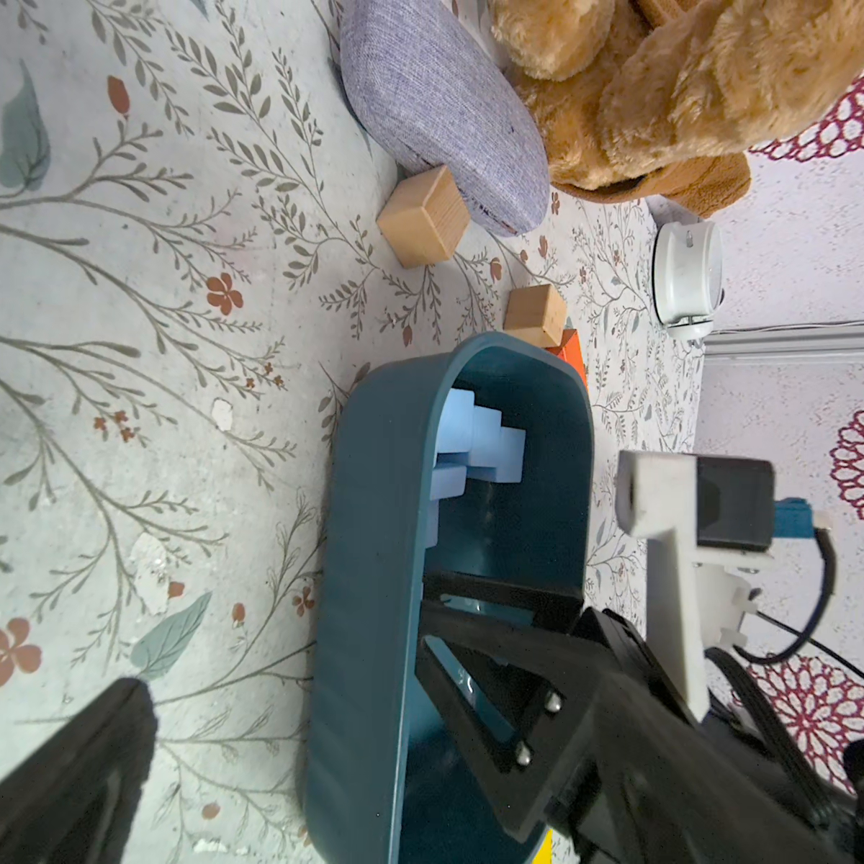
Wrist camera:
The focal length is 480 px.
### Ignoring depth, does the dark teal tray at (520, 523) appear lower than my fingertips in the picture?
No.

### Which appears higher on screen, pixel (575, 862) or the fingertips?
The fingertips.

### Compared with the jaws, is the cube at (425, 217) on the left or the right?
Right.

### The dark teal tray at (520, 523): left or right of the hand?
Right.

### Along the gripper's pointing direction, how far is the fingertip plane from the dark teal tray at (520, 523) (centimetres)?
17.4 centimetres.

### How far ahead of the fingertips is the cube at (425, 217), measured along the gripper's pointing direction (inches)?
7.0 inches.

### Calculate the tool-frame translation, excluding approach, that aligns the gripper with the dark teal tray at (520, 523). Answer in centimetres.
8.3 centimetres to the right / 9.2 centimetres down.

